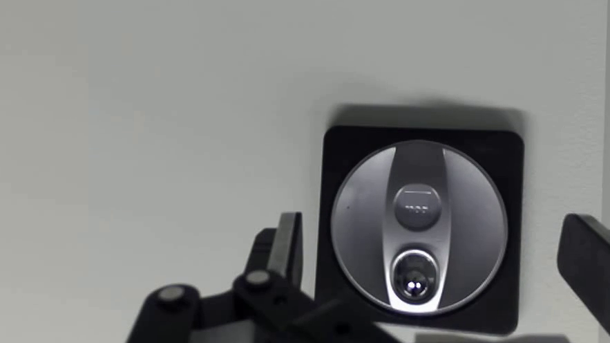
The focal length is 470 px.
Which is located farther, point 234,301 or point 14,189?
point 14,189

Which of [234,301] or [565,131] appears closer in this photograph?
[234,301]

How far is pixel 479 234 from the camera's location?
0.670 feet

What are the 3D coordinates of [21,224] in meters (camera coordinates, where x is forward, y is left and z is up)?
(0.269, 0.154, -0.029)

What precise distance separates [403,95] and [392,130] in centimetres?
1.8

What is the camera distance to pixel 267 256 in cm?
12.9

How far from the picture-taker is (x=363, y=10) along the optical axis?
0.23 m

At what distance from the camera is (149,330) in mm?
97

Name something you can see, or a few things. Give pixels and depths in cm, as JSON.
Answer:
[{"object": "round silver door handle", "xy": [419, 226], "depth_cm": 20.1}, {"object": "grey cabinet door", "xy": [143, 95], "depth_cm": 25.2}, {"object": "square black plate", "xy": [503, 147], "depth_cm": 20.8}]

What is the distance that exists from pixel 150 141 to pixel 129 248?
58mm

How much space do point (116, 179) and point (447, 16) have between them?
18.7cm

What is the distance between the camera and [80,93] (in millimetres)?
259

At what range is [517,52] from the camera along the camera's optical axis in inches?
8.44

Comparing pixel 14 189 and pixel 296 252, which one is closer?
pixel 296 252

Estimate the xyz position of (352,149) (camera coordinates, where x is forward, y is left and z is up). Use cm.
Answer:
(22.4, -2.3, 1.0)

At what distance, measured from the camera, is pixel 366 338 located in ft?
0.29

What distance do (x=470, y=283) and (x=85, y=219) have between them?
200 mm

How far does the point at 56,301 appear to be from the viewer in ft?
0.88
